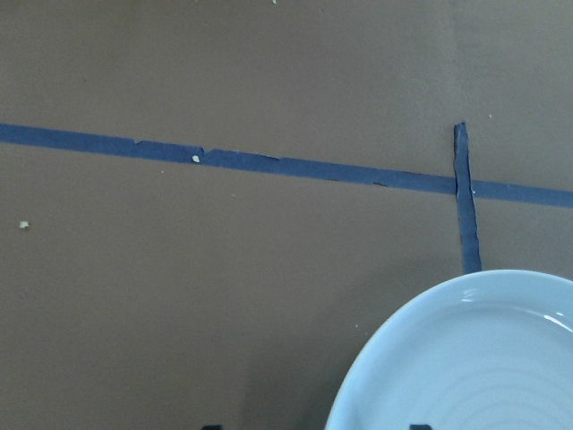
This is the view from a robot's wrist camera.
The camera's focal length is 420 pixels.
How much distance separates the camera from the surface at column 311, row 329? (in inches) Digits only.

7

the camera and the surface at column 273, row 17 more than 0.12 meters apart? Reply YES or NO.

YES

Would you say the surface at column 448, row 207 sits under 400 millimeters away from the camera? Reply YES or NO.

YES

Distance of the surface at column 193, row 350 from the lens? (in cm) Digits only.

18

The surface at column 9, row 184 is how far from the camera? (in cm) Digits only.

19

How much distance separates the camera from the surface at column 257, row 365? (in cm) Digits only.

18

